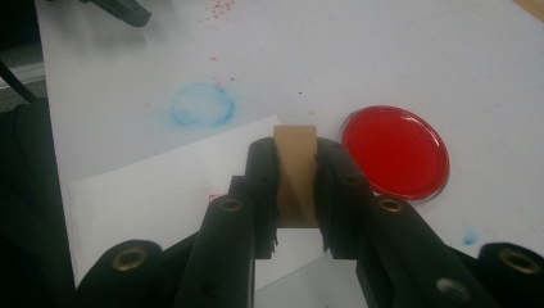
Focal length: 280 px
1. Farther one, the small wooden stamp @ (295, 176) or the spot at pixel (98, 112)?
the spot at pixel (98, 112)
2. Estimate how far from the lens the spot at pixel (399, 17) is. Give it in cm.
29.7 cm
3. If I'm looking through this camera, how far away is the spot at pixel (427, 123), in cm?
20.6 cm
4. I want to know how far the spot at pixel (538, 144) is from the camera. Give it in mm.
226 mm
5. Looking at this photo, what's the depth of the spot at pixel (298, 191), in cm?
9.9 cm
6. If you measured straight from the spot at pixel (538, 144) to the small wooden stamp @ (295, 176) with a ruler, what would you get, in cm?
24.5 cm
